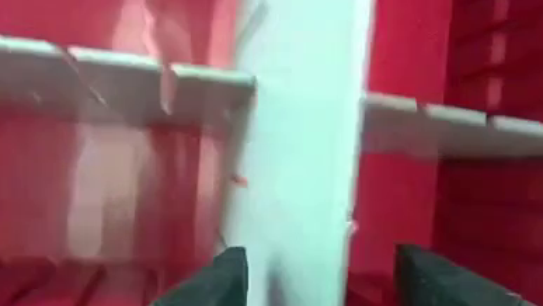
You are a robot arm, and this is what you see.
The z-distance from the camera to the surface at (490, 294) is three inches.
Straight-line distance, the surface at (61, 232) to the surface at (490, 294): nine inches.
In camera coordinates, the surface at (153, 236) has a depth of ten inches.
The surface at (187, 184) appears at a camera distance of ten inches.
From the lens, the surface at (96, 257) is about ten inches away.
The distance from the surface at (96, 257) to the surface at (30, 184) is two inches.
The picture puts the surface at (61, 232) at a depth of ten inches.
